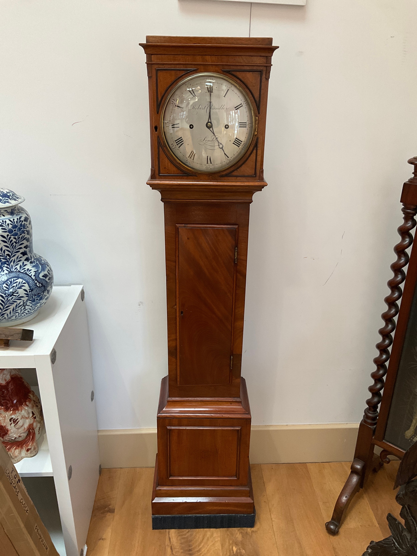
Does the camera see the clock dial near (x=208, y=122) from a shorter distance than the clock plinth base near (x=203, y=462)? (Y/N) Y.
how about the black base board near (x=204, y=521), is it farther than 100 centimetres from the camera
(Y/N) Y.
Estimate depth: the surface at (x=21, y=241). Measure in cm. Roughly 208.6 centimetres.
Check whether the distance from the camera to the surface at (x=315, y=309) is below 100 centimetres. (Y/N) N.
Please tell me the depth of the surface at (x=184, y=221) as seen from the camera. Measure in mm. Roughly 2124 millimetres.
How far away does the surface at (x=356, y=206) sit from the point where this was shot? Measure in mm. Roughly 2416 millimetres.
